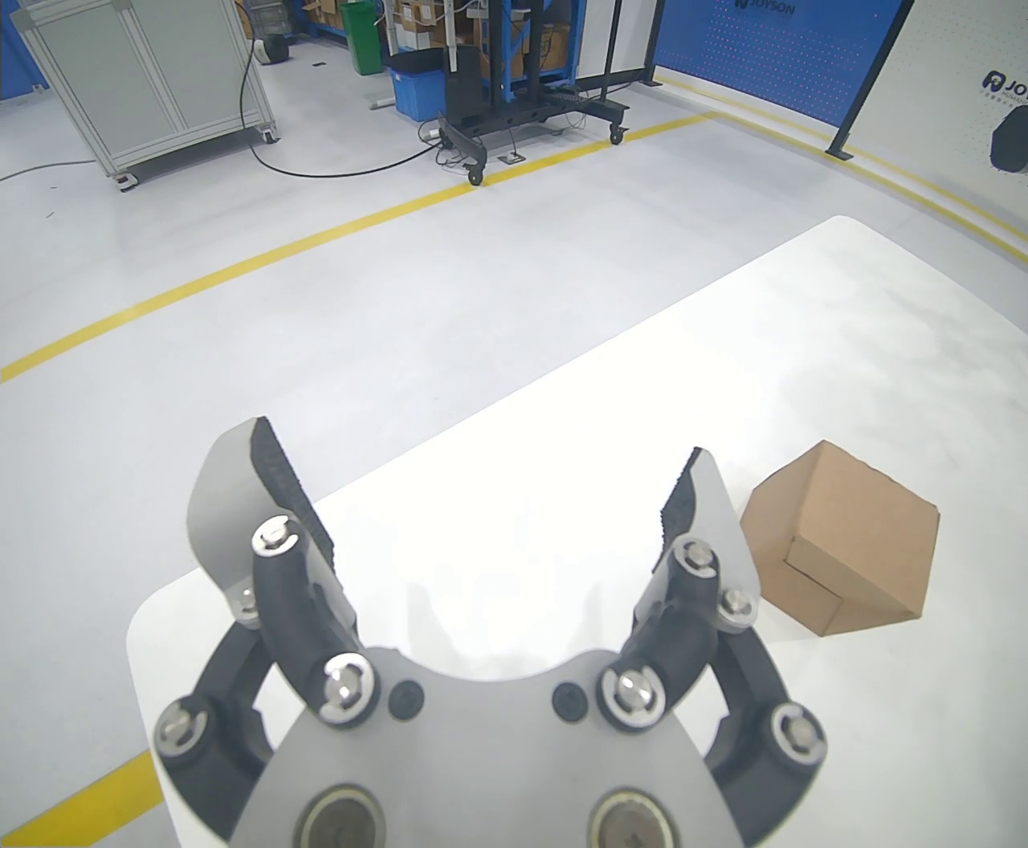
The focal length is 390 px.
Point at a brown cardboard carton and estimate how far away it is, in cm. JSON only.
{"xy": [840, 543], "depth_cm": 20.6}
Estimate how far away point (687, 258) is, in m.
1.532
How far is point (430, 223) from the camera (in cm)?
168.8
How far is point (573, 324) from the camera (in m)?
1.319
